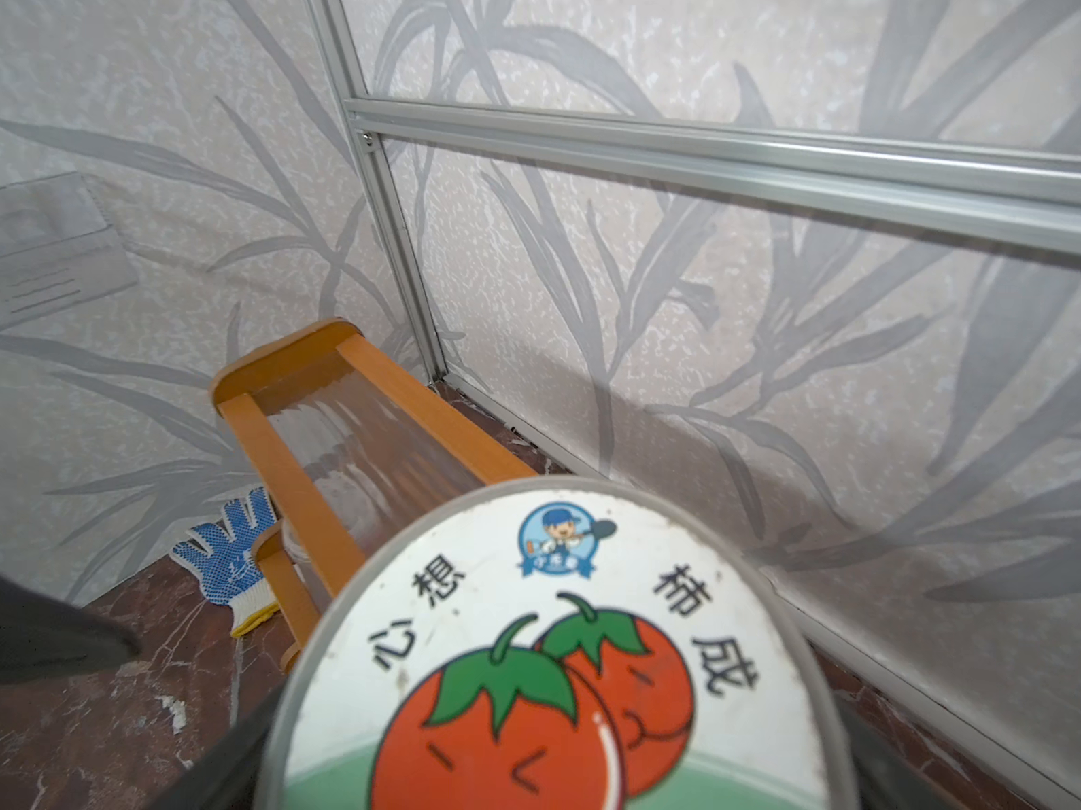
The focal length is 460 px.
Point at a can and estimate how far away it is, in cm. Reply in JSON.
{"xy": [558, 652], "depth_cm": 7.3}
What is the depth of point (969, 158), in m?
0.212
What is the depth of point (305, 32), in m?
0.546
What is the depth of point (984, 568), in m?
0.328
